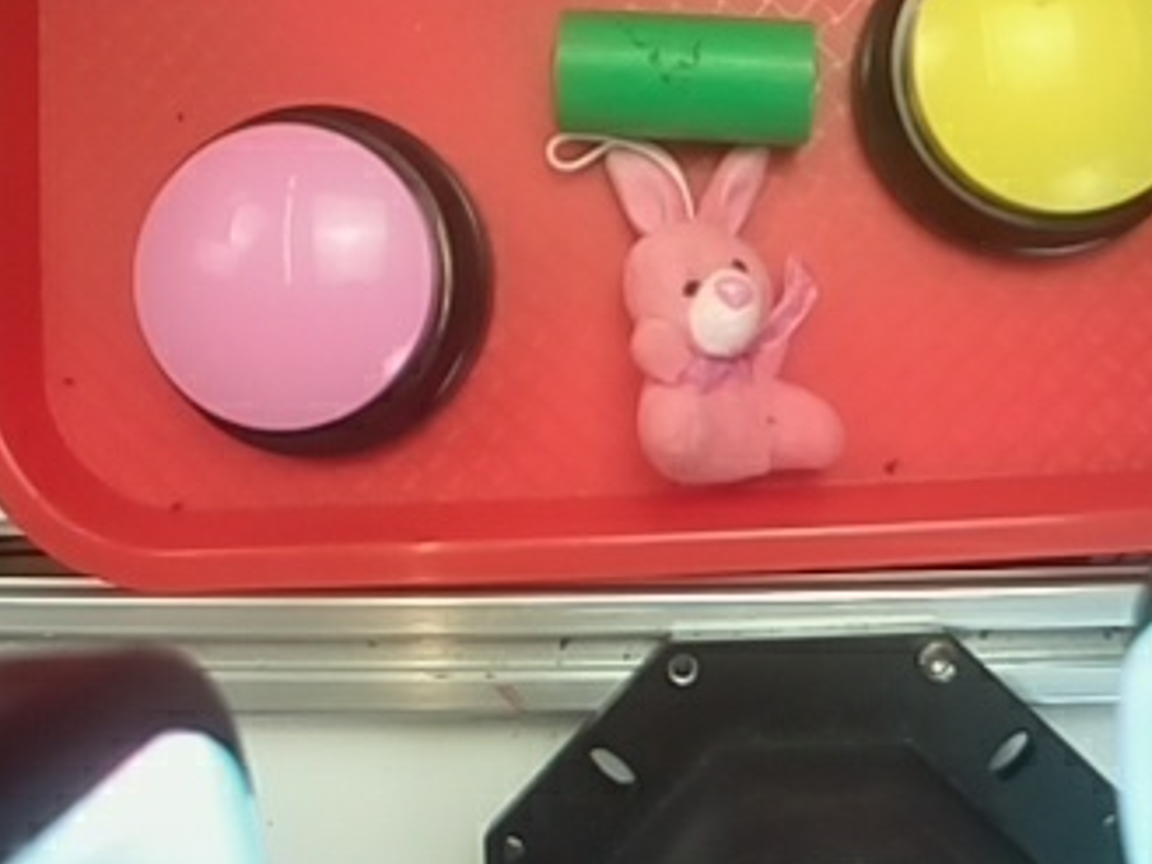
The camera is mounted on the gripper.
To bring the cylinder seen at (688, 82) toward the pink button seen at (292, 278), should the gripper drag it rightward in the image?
no
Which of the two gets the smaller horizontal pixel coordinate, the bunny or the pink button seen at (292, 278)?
the pink button
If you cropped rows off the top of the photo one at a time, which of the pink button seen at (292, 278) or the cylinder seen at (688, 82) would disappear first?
the cylinder
